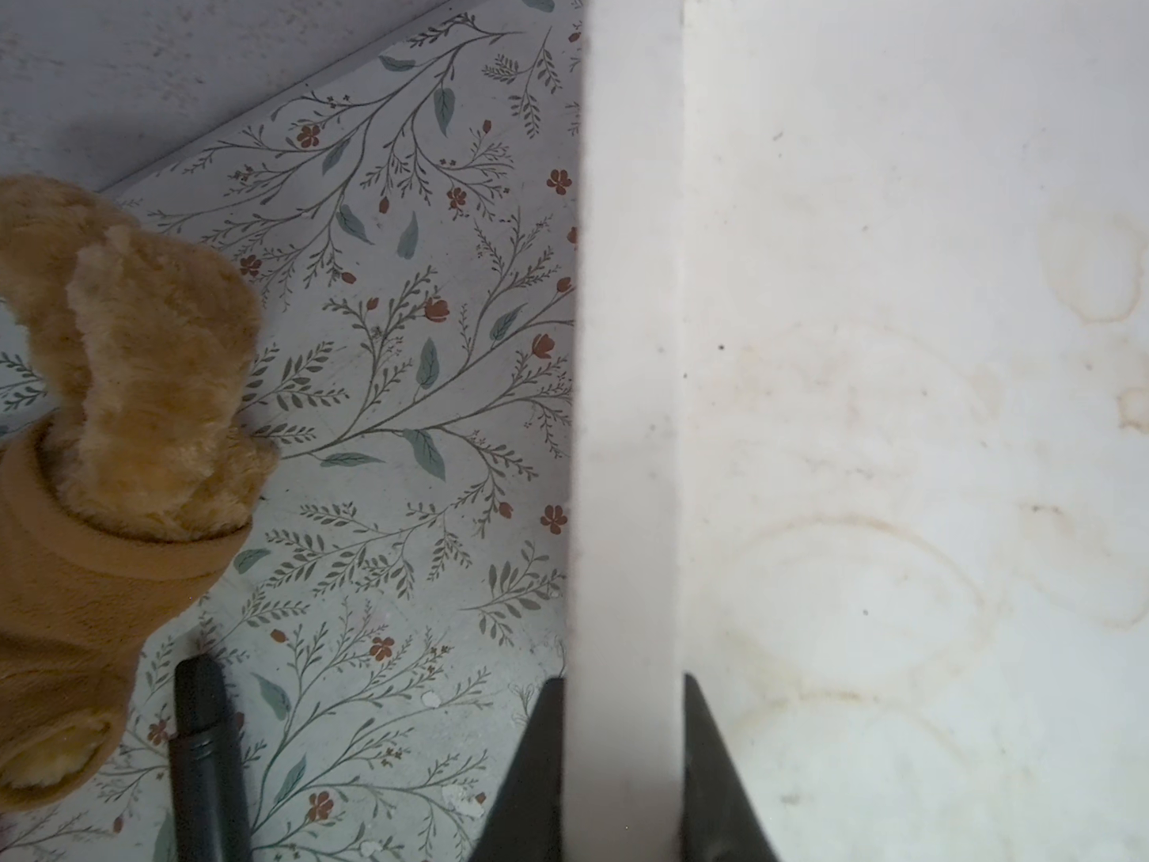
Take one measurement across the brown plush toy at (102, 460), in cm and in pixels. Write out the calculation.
Actual size ≈ 23.5 cm
Endpoints: (49, 802), (139, 227)
Apparent size = √((139 - 49)² + (802 - 227)²) = 582 px
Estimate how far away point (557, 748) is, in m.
0.073
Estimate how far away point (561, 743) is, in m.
0.075
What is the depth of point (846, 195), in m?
0.117
